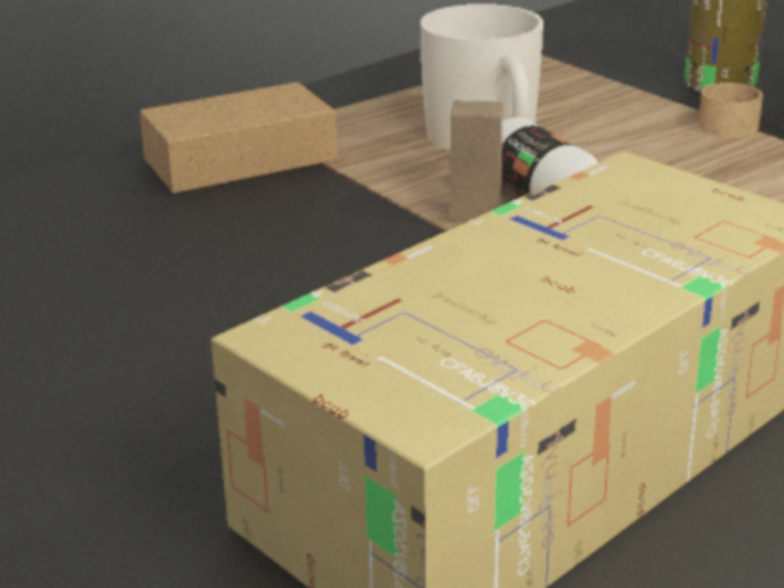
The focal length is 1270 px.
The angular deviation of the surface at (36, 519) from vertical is 90 deg.
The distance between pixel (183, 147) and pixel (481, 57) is 199 millimeters.
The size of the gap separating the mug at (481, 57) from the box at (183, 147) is 67 millimeters.
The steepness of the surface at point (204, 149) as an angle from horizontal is 90 deg.
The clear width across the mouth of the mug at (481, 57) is 77 millimeters.
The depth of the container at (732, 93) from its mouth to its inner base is 19 millimeters.
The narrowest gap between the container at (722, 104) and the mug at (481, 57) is 114 millimeters.
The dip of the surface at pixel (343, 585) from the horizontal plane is 90 deg.
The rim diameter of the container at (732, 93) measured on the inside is 37 millimeters.
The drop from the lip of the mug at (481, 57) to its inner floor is 72 millimeters.
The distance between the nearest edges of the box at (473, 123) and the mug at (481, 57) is 57 millimeters.
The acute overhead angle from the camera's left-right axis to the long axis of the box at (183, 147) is 26 deg.
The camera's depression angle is 29 deg.
